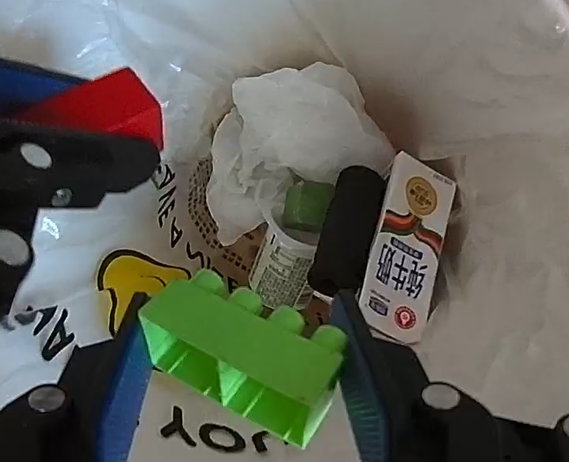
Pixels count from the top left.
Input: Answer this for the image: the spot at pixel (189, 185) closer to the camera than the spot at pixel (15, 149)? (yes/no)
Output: no
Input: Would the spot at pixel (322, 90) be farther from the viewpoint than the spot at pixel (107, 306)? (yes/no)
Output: yes
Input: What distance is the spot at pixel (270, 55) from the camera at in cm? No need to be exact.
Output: In camera coordinates, the spot at pixel (270, 55) has a depth of 30 cm.
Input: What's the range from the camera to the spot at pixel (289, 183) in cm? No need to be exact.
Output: Relative to the camera, the spot at pixel (289, 183) sits at a depth of 33 cm.
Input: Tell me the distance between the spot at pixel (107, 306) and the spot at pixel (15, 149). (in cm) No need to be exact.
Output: The real-world distance between the spot at pixel (107, 306) and the spot at pixel (15, 149) is approximately 18 cm.
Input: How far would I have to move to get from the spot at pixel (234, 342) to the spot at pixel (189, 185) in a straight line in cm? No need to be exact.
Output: The direct distance between the spot at pixel (234, 342) and the spot at pixel (189, 185) works out to 25 cm.
